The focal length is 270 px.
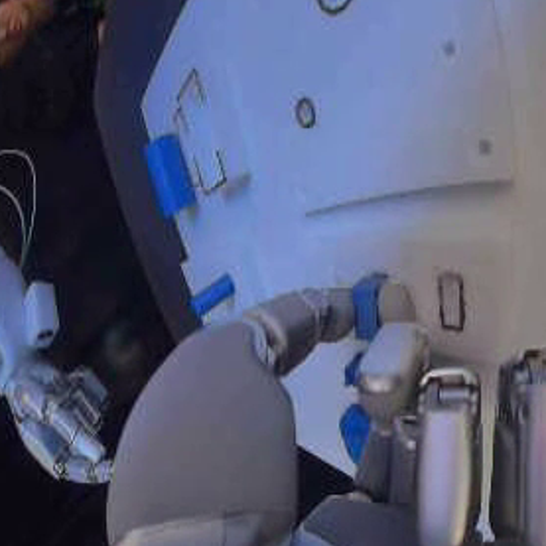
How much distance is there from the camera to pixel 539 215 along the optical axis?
65 mm

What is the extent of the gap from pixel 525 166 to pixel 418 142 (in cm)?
4.1

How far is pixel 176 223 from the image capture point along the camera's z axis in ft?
1.076

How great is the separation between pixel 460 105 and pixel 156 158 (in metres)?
0.239

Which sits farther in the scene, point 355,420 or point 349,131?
point 355,420

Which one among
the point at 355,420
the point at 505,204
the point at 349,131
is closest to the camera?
the point at 505,204

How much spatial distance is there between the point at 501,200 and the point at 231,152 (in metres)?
0.157

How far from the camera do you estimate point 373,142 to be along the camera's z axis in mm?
105

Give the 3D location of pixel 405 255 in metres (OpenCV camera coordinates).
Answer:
(0.060, -0.008, 0.114)

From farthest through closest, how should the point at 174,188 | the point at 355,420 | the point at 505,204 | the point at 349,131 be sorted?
the point at 174,188 > the point at 355,420 > the point at 349,131 > the point at 505,204

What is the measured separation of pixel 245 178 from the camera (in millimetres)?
186

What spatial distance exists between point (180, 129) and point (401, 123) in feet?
0.644

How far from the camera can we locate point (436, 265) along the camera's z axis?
0.102m

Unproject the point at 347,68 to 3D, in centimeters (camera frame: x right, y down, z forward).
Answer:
(2.7, -7.2, 10.3)

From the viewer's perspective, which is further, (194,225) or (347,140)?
(194,225)

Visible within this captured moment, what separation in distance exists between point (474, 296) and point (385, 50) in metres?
0.090

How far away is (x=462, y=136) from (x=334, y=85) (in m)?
0.058

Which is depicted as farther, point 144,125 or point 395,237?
point 144,125

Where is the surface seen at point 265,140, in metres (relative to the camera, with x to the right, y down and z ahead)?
(-0.007, -0.063, 0.158)

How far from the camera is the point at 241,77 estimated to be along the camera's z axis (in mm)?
154

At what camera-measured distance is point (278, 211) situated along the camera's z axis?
17.2 centimetres

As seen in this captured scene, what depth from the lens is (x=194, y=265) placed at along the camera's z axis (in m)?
0.315

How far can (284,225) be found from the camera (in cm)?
17.3
